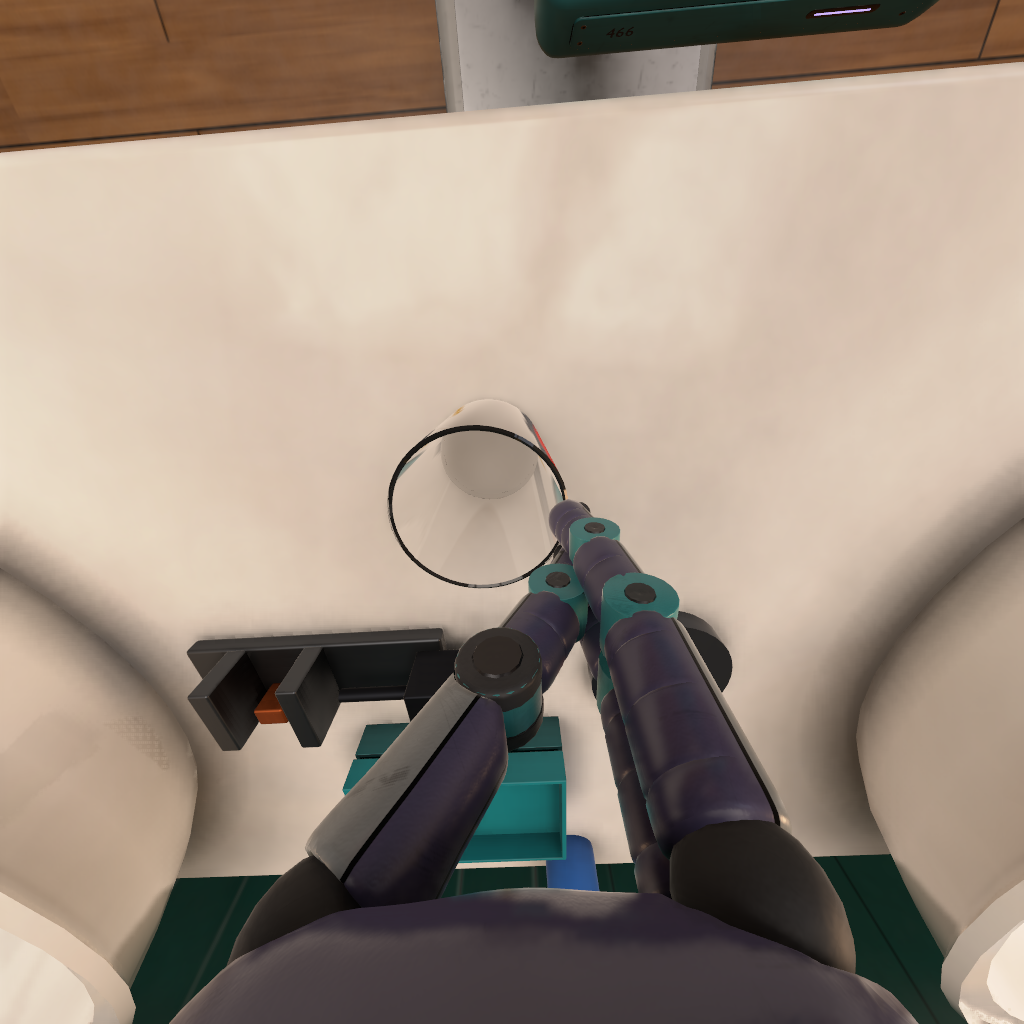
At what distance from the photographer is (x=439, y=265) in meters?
0.18

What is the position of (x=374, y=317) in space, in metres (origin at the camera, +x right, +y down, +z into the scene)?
(-0.073, -0.103, 0.194)

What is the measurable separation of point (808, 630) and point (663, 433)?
215 millimetres

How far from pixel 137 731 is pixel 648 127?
1.663 feet

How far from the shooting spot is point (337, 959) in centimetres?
3.2

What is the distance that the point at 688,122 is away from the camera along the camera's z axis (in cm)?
16.1

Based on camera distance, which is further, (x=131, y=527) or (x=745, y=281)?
(x=131, y=527)

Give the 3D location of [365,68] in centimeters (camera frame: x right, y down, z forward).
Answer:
(-29.9, -90.7, 74.7)

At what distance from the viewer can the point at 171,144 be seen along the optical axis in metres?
0.17

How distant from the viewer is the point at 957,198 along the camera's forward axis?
0.17 metres

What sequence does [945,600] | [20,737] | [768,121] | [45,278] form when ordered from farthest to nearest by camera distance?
[945,600]
[20,737]
[45,278]
[768,121]

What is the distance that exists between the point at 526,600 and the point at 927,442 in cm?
29.4

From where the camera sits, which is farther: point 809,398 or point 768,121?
point 809,398

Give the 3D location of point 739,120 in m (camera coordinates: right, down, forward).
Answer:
(0.100, -0.172, 0.161)

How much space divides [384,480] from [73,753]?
0.896 feet

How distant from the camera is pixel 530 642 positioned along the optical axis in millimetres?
75

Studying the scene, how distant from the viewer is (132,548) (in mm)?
257

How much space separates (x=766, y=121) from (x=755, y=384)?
114 millimetres

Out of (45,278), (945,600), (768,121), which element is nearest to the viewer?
(768,121)

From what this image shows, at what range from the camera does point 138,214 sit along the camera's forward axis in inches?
6.89

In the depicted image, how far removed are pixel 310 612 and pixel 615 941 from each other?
0.30 meters

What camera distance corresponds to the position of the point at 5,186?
170 mm

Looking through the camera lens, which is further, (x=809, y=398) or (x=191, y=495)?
(x=191, y=495)
